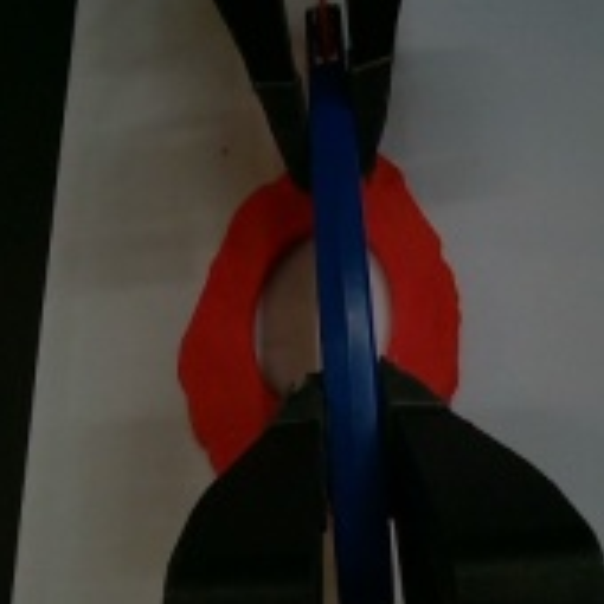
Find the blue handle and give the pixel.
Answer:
(349, 310)

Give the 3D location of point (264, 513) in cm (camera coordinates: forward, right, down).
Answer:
(8.3, -0.6, 2.4)

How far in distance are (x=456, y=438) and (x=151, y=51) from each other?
0.703ft

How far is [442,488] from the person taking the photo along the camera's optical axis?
8.7 centimetres

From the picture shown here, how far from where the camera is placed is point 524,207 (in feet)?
0.698

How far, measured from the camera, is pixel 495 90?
22.7 centimetres

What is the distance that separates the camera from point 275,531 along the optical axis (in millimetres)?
79

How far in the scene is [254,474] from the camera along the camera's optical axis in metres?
0.093

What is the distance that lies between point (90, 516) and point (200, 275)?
3.20 inches

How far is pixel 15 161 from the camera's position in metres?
0.258

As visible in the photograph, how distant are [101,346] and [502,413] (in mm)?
157

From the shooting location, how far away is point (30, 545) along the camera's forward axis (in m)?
0.212

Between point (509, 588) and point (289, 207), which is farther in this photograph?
point (289, 207)

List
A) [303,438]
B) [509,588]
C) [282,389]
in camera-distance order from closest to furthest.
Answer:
[509,588] → [303,438] → [282,389]

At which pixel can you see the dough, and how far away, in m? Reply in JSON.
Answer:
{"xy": [225, 317], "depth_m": 0.215}

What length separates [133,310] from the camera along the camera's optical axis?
229 mm

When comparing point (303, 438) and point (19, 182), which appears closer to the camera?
point (303, 438)

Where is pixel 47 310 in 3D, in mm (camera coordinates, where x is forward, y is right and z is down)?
(236, -106, 3)

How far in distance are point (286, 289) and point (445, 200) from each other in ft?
0.222
